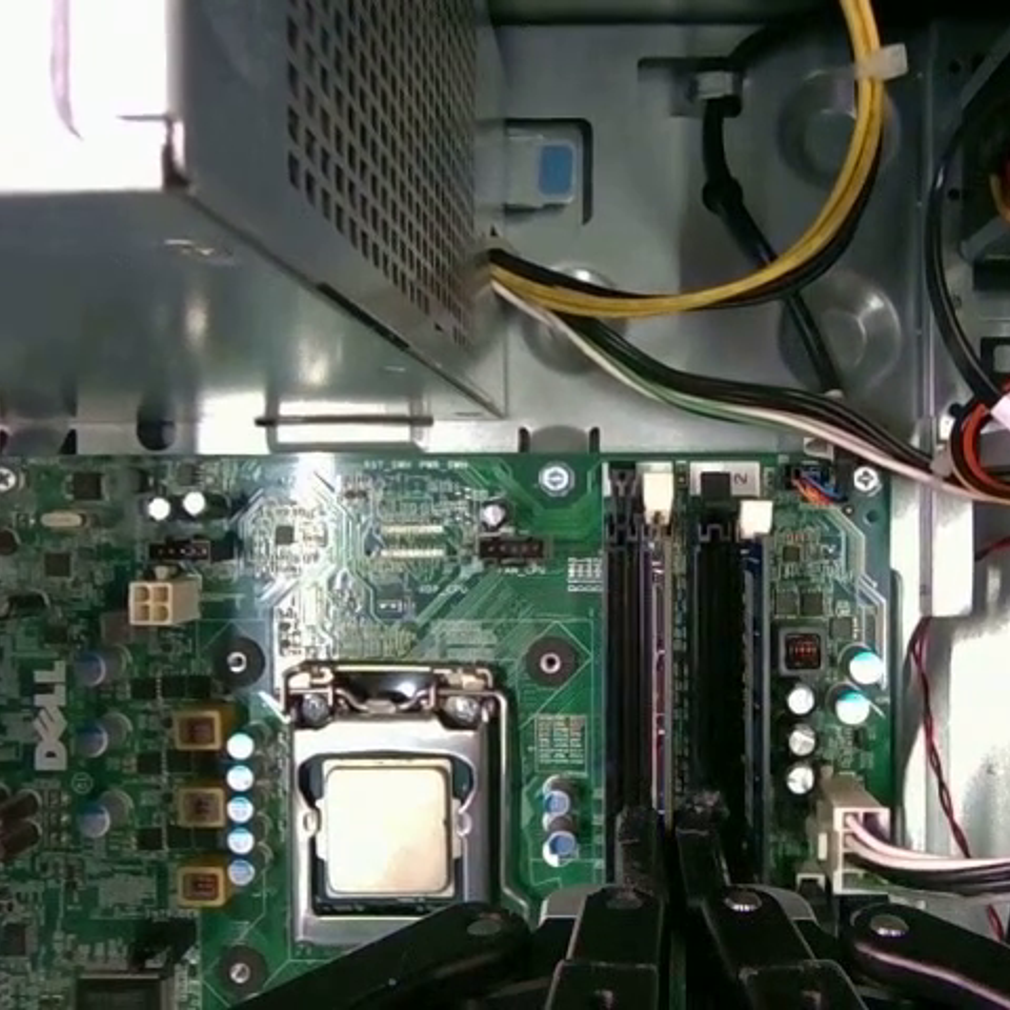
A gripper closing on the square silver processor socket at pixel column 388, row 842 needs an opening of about 3 cm.
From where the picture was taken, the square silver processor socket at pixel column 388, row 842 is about 19 cm away.
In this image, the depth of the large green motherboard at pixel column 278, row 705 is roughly 20 cm.
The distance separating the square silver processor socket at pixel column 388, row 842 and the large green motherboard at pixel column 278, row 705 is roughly 4 cm.
